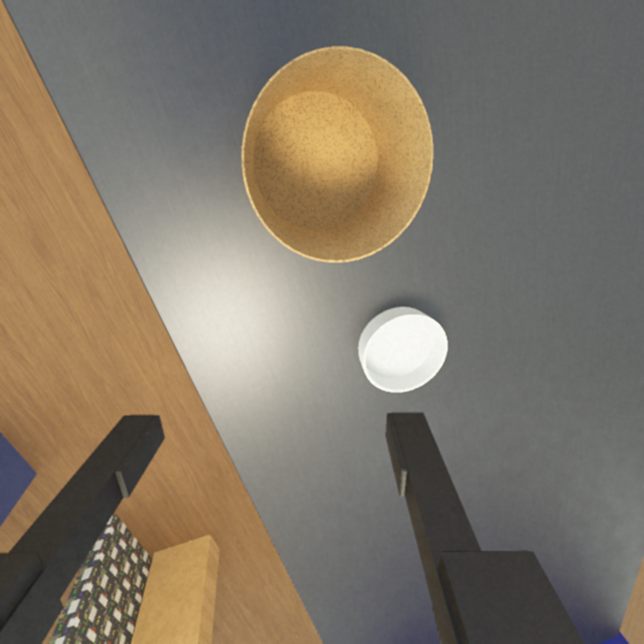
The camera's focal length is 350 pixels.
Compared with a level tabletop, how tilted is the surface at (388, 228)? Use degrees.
87°
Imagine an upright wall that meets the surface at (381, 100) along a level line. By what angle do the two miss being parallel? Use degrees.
4°
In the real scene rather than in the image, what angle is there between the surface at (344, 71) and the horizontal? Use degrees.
86°
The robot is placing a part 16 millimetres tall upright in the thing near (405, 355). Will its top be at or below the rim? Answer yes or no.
yes
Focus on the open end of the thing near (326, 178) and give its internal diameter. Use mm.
124 millimetres
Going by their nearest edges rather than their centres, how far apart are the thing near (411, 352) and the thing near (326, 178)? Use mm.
105 millimetres
